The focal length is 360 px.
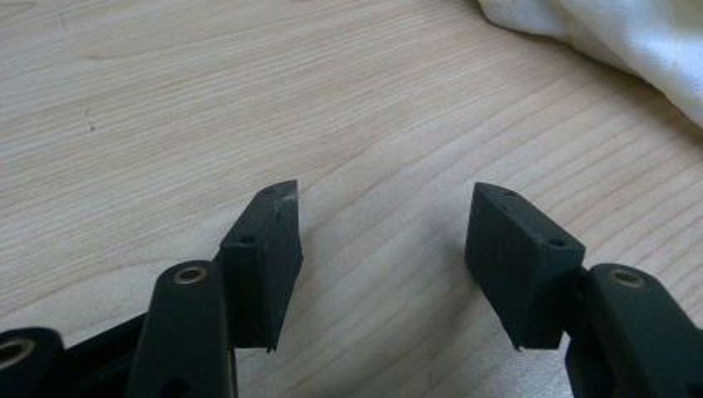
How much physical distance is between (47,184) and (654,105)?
8.72 inches

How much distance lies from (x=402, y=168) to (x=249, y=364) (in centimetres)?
7.5

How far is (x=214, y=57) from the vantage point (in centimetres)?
15.0

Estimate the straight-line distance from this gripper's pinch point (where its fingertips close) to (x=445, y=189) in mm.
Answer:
24

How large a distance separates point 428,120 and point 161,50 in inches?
4.55

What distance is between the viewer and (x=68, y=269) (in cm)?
10.5

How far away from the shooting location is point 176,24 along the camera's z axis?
16.1 cm

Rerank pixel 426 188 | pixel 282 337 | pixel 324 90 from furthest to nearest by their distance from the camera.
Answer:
pixel 324 90
pixel 426 188
pixel 282 337

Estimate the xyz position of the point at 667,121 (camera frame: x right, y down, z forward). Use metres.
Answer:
(0.119, -0.029, 0.134)

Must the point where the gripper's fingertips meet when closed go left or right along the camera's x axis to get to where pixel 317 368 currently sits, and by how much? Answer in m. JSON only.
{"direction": "left", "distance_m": 0.018}

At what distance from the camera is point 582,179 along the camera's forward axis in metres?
0.121

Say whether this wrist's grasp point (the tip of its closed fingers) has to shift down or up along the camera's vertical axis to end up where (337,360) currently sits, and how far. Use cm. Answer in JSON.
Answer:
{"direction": "down", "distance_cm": 3.5}

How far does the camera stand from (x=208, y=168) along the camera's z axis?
123mm

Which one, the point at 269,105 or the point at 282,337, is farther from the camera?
the point at 269,105

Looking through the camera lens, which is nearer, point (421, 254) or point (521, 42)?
point (421, 254)

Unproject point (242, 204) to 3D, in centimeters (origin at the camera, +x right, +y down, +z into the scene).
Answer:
(-3.5, 0.2, 11.5)

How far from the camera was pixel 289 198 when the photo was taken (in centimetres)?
8.7

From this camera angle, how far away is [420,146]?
12.8 centimetres

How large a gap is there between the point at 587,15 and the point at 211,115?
14.5 cm

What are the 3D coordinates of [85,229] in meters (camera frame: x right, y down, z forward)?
(-0.083, 0.009, 0.111)

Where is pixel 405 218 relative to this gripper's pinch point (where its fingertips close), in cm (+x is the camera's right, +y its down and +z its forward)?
(0.7, -0.2, 0.0)

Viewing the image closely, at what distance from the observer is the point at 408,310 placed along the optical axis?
100 mm

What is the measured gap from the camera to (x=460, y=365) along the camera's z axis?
0.093m

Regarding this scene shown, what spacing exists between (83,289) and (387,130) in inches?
4.22

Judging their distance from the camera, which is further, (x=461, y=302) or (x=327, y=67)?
(x=327, y=67)

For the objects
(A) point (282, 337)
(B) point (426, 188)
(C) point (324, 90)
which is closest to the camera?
(A) point (282, 337)

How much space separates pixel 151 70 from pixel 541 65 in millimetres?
160
